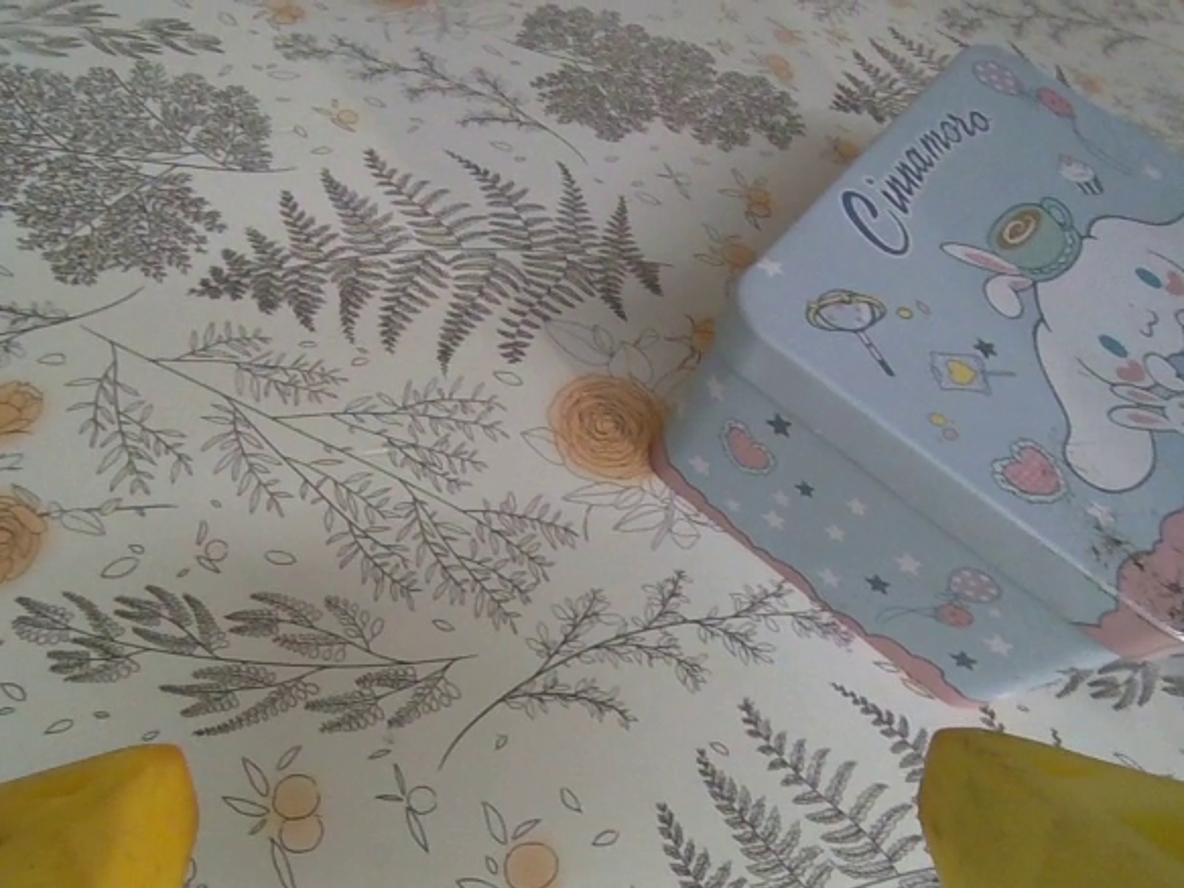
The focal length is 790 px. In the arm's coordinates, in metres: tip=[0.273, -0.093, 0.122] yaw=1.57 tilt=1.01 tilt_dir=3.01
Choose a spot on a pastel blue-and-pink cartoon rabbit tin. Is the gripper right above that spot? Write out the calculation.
Pastel blue-and-pink cartoon rabbit tin: at (933, 405)
Going straight down, the gripper lands at: (463, 869)
Error right in the image ≈ 0.096 m
Error up in the image ≈ 0.090 m
Image right, in the arm's axes = (cos(yaw), sin(yaw)) = (cos(1.57), sin(1.57)) = (0.001, 1.000)
Image up, in the arm's axes = (-sin(yaw), cos(yaw)) = (-1.000, 0.001)
Move = error right × image right + error up × image up = 0.096 × (0.001, 1.000) + 0.090 × (-1.000, 0.001) = (-0.090, 0.096) m
New position = tip + move = (0.273, -0.093) + (-0.090, 0.096) = (0.183, 0.003) m
Length of the move = √((-0.090)² + 0.096²) = 0.132 m
Lined up (within 0.02 m)? 0.132 ≥ 0.02, so no
